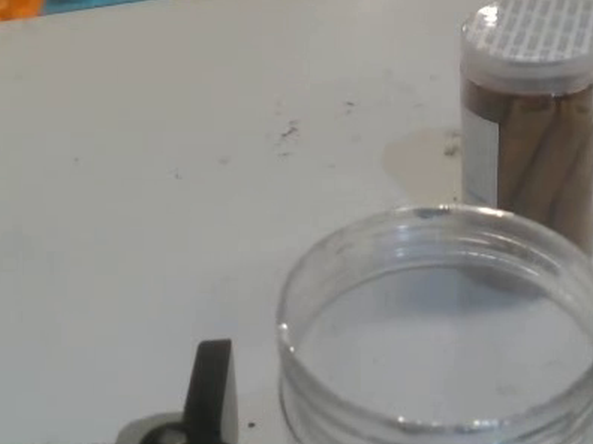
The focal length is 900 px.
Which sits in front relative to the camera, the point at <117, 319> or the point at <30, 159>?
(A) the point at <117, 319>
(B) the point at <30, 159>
A
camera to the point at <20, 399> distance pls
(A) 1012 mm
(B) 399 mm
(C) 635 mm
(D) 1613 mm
B
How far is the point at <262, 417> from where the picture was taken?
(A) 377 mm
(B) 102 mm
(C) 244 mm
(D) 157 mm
A
